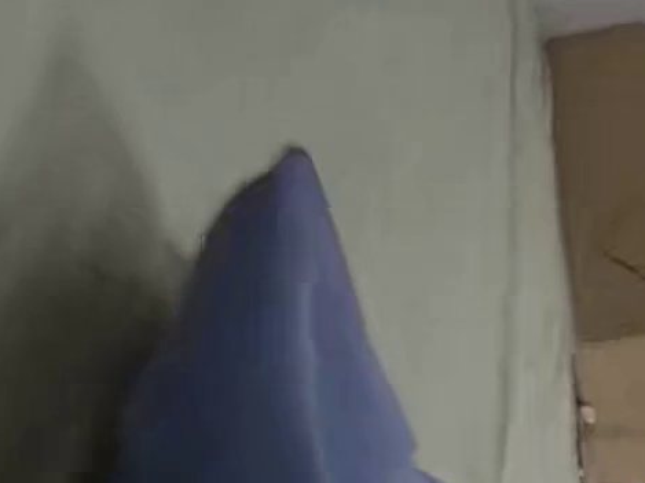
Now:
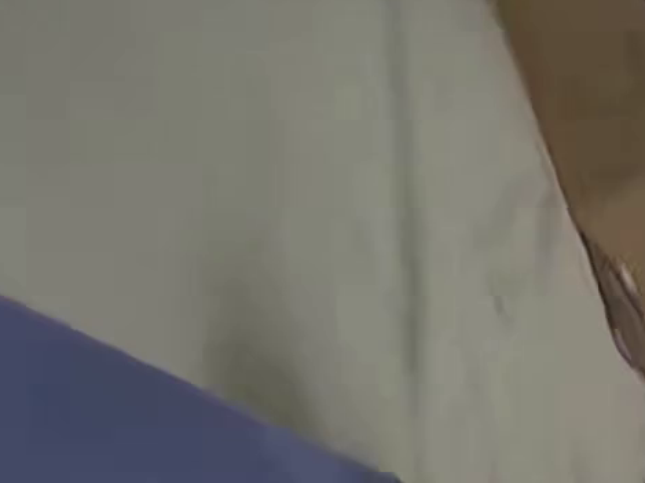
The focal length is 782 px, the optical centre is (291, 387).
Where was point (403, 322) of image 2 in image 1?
[501, 422]
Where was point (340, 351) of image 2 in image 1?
[476, 439]
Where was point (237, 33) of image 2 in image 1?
[451, 103]
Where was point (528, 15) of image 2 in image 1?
[576, 148]
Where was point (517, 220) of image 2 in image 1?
[551, 343]
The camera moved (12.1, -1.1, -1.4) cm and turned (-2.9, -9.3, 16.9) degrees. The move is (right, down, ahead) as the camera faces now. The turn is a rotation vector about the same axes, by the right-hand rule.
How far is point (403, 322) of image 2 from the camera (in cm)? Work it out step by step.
Same point in image 1: (501, 422)
Lens distortion: small
Corrected for the turn = (501, 422) rotated by (2.9, 9.3, -16.9) degrees = (638, 298)
Disparity in x = 638 - 403 = 235 px
Pixels from centre = 638 - 291 = 347 px
Depth = (focal length × move right - pixels from centre × move ahead) / disparity = (782 × 12.1 - 347 × (-1.4)) / 235 = (9462.2 - (-485.8)) / 235 = 9948 / 235 = 42.3 cm
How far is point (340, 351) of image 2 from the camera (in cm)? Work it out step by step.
Same point in image 1: (476, 439)
Lens distortion: small
Corrected for the turn = (476, 439) rotated by (2.9, 9.3, -16.9) degrees = (617, 323)
Disparity in x = 617 - 340 = 277 px
Pixels from centre = 617 - 291 = 326 px
Depth = (focal length × move right - pixels from centre × move ahead) / disparity = (782 × 12.1 - 326 × (-1.4)) / 277 = (9462.2 - (-456.4)) / 277 = 9918.6 / 277 = 35.8 cm
